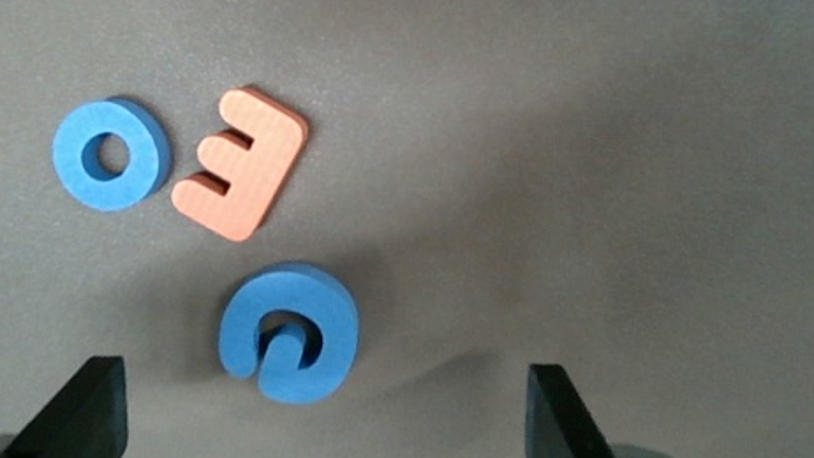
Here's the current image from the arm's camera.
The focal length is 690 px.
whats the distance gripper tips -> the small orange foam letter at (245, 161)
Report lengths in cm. 6.1 cm
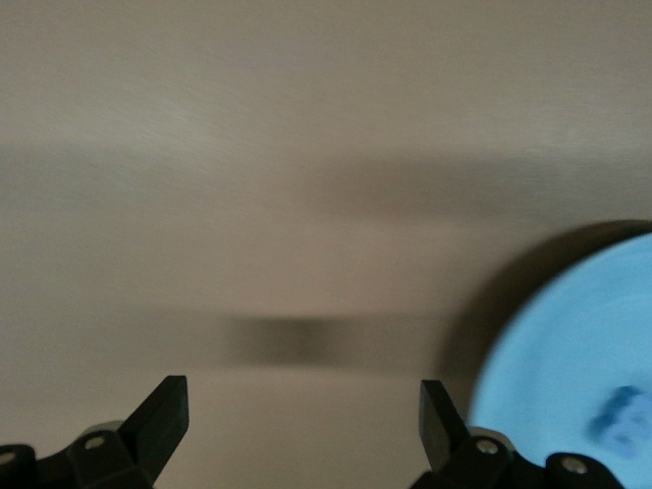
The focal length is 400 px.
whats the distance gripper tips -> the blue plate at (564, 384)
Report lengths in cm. 14.3 cm
